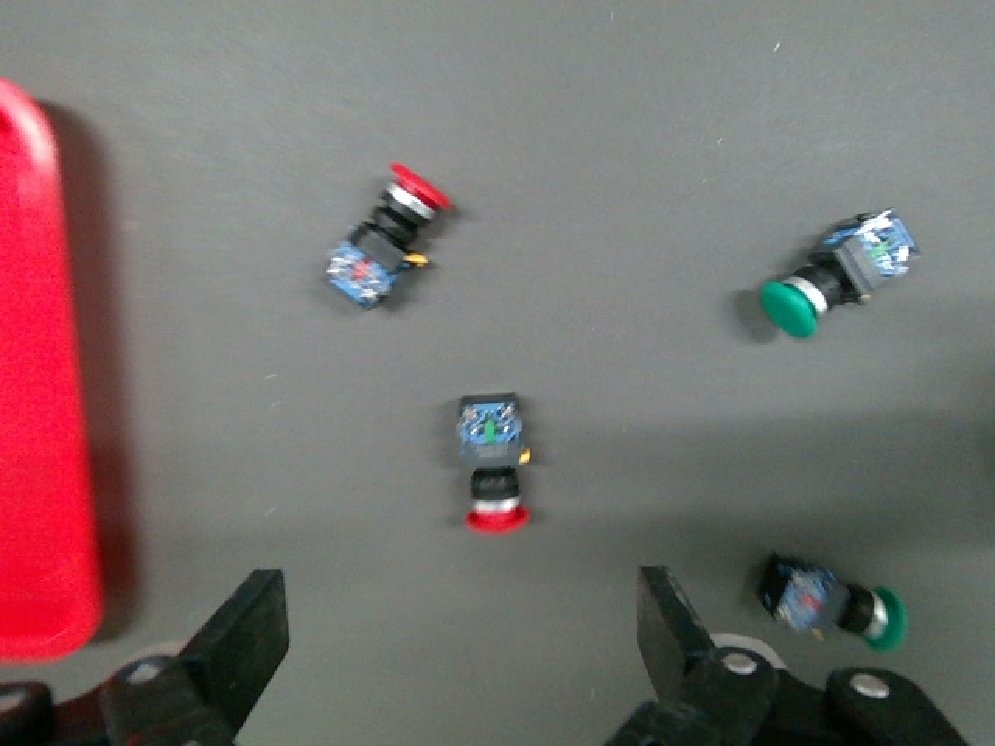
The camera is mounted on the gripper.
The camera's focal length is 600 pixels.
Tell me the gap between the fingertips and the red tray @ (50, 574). ~354 mm
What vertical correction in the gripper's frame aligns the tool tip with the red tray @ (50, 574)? 80 mm down
